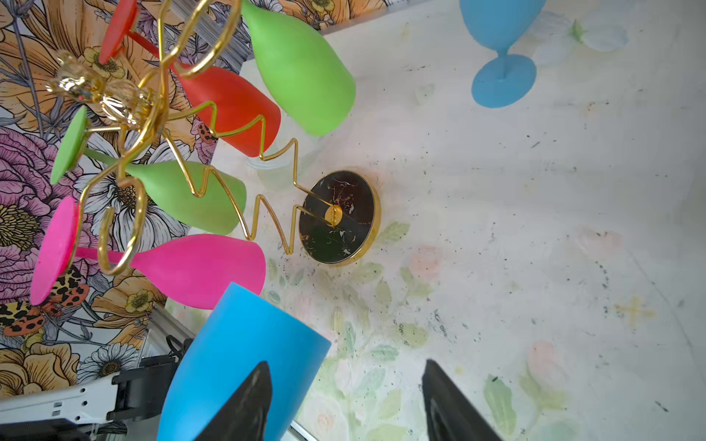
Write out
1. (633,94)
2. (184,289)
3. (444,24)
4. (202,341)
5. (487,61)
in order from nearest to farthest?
1. (202,341)
2. (184,289)
3. (633,94)
4. (487,61)
5. (444,24)

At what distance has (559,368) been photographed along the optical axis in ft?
0.831

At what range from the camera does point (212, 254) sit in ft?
0.848

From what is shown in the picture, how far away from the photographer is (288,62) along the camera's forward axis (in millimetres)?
225

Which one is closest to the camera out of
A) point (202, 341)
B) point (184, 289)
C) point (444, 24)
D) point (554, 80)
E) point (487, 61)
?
point (202, 341)

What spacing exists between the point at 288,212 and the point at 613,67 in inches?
19.63

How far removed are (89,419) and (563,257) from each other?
660 millimetres

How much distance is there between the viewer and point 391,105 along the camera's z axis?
430 mm

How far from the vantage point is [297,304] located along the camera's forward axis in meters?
0.442

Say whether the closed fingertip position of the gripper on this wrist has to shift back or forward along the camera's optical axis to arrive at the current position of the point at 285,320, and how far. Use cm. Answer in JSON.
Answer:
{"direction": "forward", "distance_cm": 4.6}

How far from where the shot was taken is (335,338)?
1.282 ft

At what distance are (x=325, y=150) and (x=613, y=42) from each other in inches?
16.00

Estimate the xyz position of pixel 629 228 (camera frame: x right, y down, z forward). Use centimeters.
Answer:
(28.6, -0.6, 24.9)

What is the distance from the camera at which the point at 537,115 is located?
311 mm

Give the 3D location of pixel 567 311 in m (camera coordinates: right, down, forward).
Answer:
(0.233, 0.077, 0.259)

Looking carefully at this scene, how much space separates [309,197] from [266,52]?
251mm

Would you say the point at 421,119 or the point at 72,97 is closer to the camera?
the point at 72,97

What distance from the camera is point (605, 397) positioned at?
23.3 centimetres

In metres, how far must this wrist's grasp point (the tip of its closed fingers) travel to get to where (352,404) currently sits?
0.317

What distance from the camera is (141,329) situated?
0.682 meters

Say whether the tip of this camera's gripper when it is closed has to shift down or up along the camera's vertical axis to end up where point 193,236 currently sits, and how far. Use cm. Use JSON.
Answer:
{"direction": "up", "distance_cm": 4.8}

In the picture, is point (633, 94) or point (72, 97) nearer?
point (72, 97)

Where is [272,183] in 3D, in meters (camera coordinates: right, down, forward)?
(-0.165, -0.104, 0.552)

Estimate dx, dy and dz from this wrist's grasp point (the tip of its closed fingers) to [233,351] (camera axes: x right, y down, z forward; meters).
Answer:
(-0.060, 0.009, 0.039)

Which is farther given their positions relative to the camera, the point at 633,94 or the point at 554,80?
the point at 554,80

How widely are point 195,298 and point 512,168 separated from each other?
0.395 metres

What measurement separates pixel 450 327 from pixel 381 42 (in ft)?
1.591
